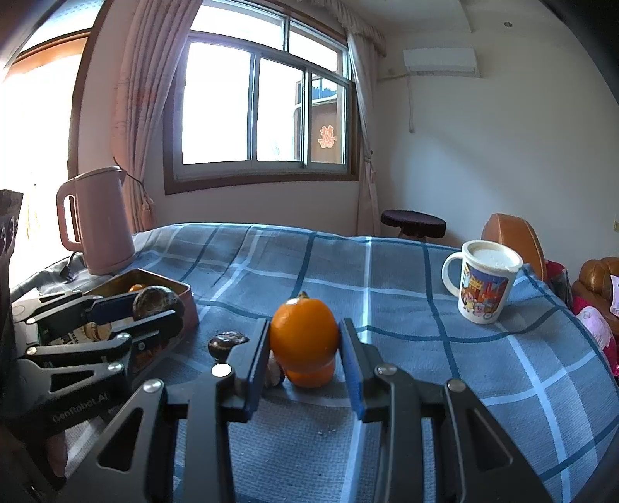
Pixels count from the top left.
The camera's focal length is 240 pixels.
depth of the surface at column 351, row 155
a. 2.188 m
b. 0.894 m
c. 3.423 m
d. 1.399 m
a. 2.188 m
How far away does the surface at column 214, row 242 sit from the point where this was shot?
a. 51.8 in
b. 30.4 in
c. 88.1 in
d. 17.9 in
d. 17.9 in
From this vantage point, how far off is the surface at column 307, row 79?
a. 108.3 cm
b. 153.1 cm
b. 153.1 cm
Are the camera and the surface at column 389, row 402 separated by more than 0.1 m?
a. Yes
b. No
b. No
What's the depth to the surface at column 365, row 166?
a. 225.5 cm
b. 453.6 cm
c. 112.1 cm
a. 225.5 cm
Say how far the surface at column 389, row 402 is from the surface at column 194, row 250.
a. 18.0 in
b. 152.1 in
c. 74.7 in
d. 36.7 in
a. 18.0 in
